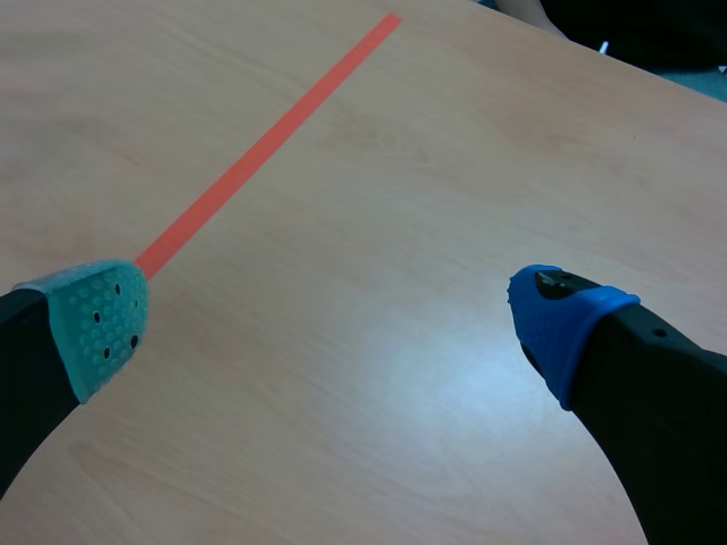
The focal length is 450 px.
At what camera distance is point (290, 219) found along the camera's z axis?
362mm

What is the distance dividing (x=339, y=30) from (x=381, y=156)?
0.197m

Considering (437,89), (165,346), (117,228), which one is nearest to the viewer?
(165,346)

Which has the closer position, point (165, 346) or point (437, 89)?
point (165, 346)

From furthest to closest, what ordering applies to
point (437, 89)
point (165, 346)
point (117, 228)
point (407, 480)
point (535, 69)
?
point (535, 69) → point (437, 89) → point (117, 228) → point (165, 346) → point (407, 480)

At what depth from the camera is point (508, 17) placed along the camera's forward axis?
55.3 centimetres

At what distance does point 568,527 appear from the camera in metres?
0.268

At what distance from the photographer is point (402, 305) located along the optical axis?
13.12 inches

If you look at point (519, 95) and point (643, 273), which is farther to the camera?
point (519, 95)

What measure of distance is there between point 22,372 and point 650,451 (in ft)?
0.352

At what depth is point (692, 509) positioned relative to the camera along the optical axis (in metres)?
0.064

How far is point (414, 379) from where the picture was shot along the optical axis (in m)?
0.305

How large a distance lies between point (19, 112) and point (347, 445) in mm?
404

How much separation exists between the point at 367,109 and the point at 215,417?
31.3cm

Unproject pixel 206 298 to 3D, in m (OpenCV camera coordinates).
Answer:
(-0.118, 0.020, 0.320)

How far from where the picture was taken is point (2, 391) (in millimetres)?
74

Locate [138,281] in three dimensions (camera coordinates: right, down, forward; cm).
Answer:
(-5.5, 0.3, 10.5)

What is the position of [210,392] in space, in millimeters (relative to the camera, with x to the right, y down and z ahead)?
(-104, 79, 286)

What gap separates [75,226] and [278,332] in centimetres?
18.1

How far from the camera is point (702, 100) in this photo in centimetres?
50.8

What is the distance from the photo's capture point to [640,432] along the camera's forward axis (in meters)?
0.074

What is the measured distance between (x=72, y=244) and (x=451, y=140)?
0.336 metres

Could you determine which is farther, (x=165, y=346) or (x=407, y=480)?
(x=165, y=346)
